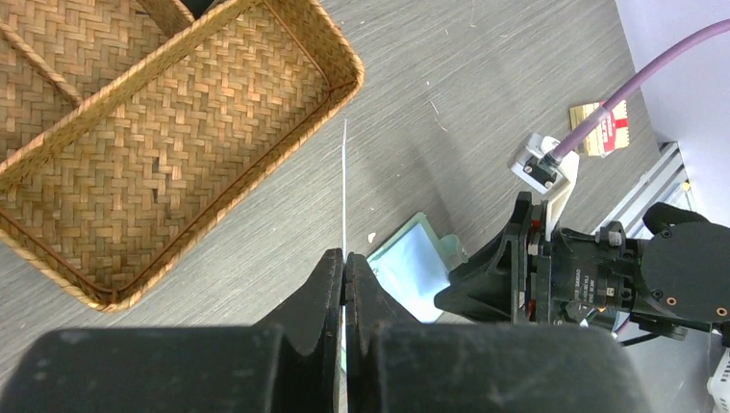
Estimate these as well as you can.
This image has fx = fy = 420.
Question: Need the closer of the surface at (x=704, y=373) and the surface at (x=7, y=356) to the camera. Answer in a sentence.
Answer: That would be the surface at (x=7, y=356).

Question: Between the surface at (x=210, y=320) and the surface at (x=346, y=157), what's the distance? Tell me briefly.
Answer: Estimated: 18.3 cm.

Question: What depth does the camera see the surface at (x=295, y=173) at? Answer in a sentence.
Answer: It's roughly 36.3 cm from the lens.

Question: Quick one: how much further out is the surface at (x=210, y=320) than the surface at (x=645, y=264)? Tell me briefly.
Answer: 7.7 cm farther.

Question: Please report the distance between the lens and the surface at (x=37, y=103). Tell me briefly.
Answer: Approximately 26.7 cm.

Question: Depth of the surface at (x=346, y=157) from the viewer? Answer in a sentence.
Answer: Its depth is about 38.6 cm.

Question: How far off is the surface at (x=37, y=103) from the surface at (x=295, y=173)? Tell me briefly.
Answer: Looks like 19.0 cm.

